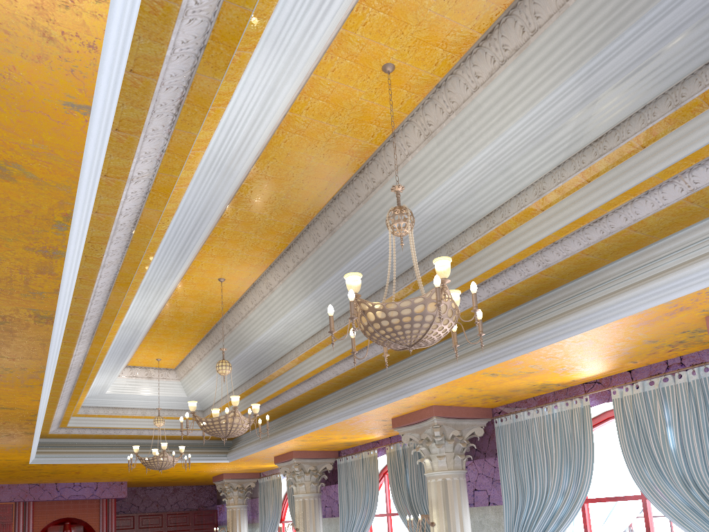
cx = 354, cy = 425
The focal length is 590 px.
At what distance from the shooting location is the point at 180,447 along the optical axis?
35.9 ft

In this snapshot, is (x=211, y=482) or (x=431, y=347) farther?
(x=211, y=482)

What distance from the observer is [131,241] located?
436cm

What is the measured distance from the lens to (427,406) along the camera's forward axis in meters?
8.16

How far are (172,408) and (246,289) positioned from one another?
510cm

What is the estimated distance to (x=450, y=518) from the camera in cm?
826

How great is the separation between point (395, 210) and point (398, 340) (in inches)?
38.4

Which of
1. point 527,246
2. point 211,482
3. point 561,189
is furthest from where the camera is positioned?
point 211,482

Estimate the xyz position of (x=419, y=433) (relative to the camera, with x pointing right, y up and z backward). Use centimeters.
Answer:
(95, -11, -856)

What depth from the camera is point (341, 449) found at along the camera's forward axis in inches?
488

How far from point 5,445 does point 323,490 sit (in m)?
6.36

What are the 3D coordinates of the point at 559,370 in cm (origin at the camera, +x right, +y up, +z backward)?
(223, 60, -646)

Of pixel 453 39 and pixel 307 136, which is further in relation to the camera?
pixel 307 136

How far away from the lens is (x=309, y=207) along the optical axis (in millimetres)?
6038

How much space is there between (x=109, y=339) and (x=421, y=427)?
4279mm

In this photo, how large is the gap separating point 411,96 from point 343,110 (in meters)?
0.53

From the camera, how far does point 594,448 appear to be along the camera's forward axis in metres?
7.68

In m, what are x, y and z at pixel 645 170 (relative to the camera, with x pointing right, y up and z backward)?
(1.94, 1.70, -3.94)

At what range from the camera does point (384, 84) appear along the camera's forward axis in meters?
4.39

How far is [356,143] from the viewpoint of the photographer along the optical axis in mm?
5063

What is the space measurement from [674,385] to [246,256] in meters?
4.94

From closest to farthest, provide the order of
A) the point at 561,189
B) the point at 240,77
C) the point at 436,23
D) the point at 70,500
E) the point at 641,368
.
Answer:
the point at 240,77 < the point at 436,23 < the point at 561,189 < the point at 641,368 < the point at 70,500
